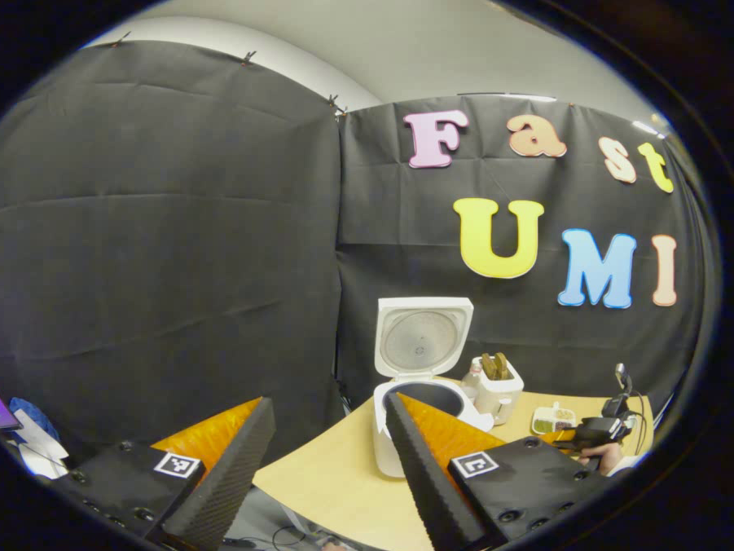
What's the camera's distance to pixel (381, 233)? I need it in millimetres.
1137 millimetres
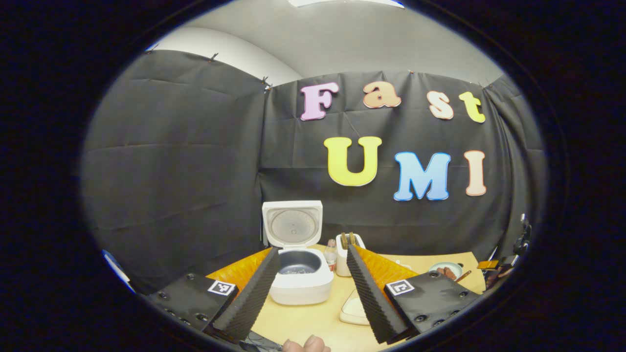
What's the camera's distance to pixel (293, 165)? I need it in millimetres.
1091 millimetres
